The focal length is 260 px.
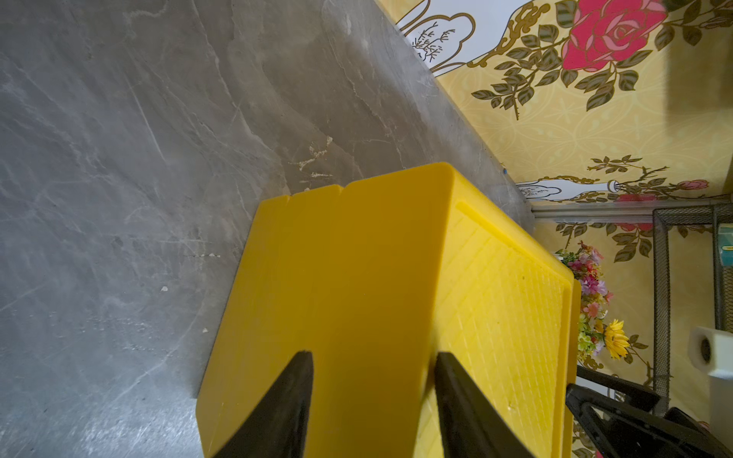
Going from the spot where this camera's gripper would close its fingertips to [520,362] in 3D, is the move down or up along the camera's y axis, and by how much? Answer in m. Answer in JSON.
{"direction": "down", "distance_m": 0.019}

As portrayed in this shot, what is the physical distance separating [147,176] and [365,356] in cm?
22.7

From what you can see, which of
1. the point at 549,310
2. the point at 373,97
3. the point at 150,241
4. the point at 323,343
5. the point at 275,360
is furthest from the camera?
the point at 373,97

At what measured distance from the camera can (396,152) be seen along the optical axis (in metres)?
0.400

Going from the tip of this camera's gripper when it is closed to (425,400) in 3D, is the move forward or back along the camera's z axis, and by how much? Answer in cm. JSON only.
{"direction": "back", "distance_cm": 1.7}

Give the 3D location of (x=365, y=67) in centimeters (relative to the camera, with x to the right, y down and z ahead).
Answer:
(-0.4, -20.3, 35.9)

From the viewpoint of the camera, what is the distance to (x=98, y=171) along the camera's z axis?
0.190 metres

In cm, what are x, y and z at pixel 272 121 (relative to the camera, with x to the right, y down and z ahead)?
(-10.3, -10.1, 27.4)

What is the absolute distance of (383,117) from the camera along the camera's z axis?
38.3cm

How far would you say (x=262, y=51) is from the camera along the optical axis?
10.51 inches

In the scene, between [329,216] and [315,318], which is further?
[329,216]

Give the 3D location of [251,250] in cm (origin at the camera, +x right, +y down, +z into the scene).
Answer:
(-10.8, 2.4, 23.6)

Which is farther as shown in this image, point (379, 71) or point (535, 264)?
point (379, 71)

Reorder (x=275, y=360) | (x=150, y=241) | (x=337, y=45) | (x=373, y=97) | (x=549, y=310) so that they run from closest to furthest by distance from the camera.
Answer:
(x=275, y=360)
(x=549, y=310)
(x=150, y=241)
(x=337, y=45)
(x=373, y=97)

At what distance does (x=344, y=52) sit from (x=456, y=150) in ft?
0.937

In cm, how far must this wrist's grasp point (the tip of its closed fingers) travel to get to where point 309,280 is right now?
6.1

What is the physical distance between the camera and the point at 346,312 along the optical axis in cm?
11.0

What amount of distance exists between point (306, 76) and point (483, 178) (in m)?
0.455

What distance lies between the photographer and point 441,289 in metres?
0.085

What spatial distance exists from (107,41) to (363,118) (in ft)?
0.824

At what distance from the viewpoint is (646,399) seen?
22.9 centimetres

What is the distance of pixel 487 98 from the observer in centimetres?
50.5

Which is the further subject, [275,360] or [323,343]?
[275,360]

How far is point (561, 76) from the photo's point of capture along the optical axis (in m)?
0.426

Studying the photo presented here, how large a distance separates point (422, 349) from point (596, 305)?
2.158 ft

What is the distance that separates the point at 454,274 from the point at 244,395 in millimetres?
151

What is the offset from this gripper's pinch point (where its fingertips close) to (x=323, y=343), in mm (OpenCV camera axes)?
(-20, 0, 19)
